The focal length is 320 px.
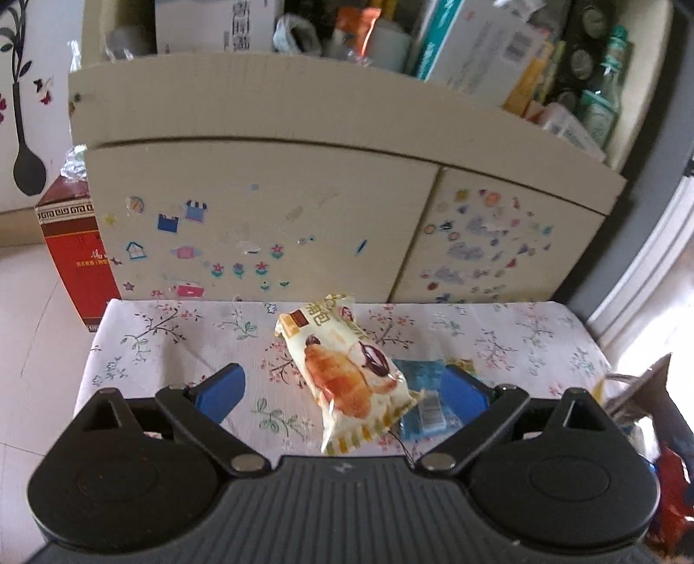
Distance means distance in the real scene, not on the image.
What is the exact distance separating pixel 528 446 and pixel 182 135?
0.741ft

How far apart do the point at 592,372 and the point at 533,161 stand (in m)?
0.259

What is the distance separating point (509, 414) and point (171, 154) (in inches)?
8.87

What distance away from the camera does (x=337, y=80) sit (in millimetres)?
169

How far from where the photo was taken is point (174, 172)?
18.7cm

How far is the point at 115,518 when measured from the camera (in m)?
0.034

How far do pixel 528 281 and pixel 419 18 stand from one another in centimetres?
31.5

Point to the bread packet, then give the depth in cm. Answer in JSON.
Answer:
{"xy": [347, 369], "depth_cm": 20.4}

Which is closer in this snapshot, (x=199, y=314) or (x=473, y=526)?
(x=473, y=526)

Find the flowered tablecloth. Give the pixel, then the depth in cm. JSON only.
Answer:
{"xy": [182, 343], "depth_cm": 23.9}

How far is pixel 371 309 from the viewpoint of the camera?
12.21 inches

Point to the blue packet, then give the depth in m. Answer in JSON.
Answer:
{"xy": [423, 404], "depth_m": 0.229}

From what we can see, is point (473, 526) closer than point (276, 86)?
Yes

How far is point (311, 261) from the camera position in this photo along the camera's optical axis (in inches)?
10.54

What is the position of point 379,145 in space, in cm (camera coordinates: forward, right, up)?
(20.5, 2.5, 10.0)

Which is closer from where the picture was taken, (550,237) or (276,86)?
(276,86)

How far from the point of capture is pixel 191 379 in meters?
0.219

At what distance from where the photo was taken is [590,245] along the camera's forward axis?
38.9 centimetres

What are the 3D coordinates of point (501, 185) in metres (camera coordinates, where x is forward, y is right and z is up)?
(0.246, 0.137, 0.091)

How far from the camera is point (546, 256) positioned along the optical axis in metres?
0.326
